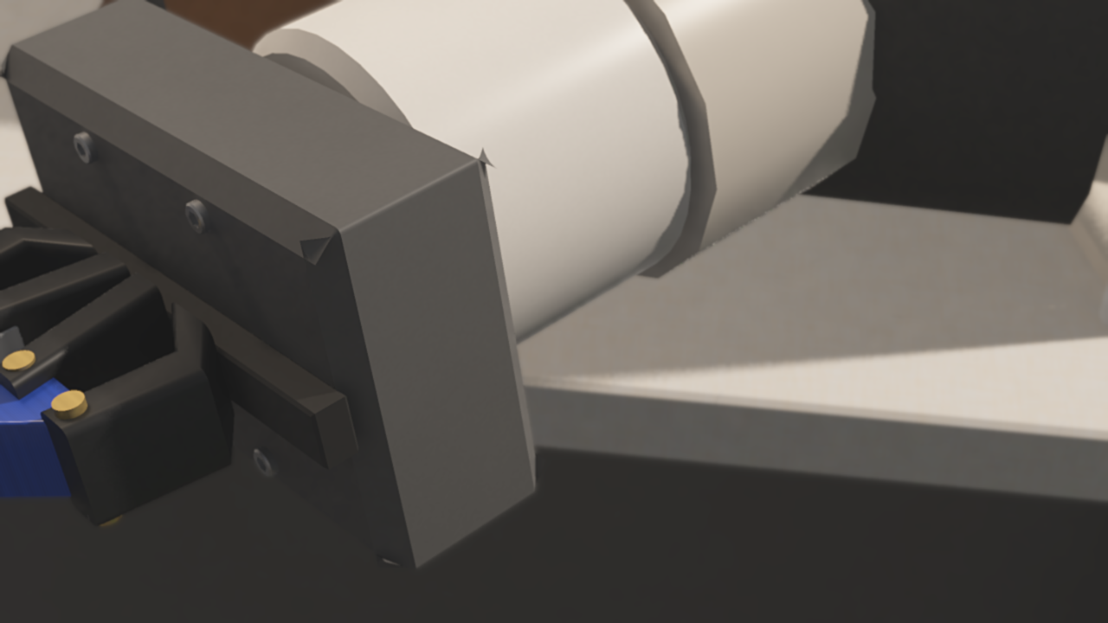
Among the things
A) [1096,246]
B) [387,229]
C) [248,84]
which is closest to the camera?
[387,229]

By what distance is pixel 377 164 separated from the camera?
0.25 meters

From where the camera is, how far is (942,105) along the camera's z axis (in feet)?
1.05

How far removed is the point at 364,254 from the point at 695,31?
0.270ft

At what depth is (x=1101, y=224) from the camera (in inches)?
24.62

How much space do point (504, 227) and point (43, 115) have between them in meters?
0.08

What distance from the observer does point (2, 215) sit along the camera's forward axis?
63.7 centimetres

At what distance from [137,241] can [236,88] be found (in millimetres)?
30

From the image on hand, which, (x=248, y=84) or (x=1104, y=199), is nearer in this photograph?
(x=248, y=84)

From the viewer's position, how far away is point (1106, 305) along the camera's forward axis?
59.2 cm

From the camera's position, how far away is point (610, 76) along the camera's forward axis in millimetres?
290

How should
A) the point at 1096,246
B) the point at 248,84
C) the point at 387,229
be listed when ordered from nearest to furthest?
the point at 387,229, the point at 248,84, the point at 1096,246

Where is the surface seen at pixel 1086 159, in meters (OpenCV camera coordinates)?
(0.095, -0.027, 0.325)

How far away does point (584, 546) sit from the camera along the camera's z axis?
1594mm

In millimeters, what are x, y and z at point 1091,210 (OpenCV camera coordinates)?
(186, -35, 632)

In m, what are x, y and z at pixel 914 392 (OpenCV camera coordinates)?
(0.113, 0.025, 0.569)

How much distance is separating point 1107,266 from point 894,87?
0.31m

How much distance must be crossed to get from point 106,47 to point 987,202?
0.16 meters

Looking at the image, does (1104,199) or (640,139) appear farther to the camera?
(1104,199)

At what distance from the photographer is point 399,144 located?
0.25 m

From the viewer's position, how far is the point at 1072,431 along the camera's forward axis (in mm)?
557

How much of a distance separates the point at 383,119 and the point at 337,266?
0.03 m

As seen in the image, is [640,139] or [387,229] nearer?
[387,229]
